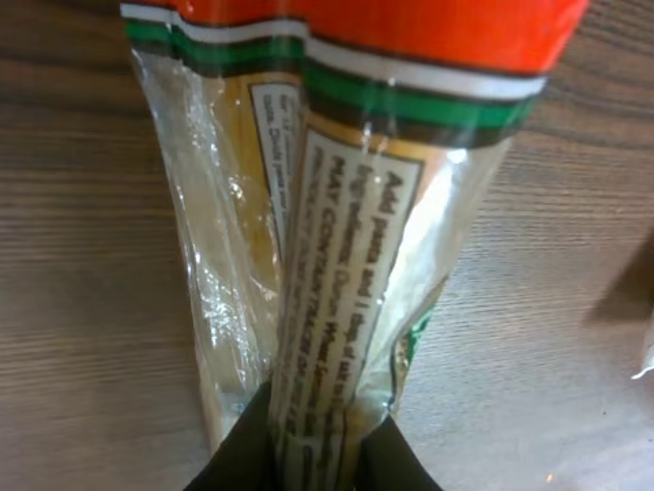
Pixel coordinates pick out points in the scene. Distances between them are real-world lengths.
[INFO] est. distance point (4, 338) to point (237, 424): 8 centimeters
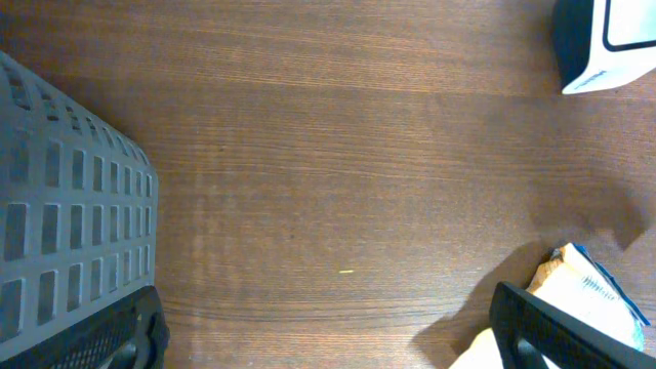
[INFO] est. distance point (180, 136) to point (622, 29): 49 centimeters
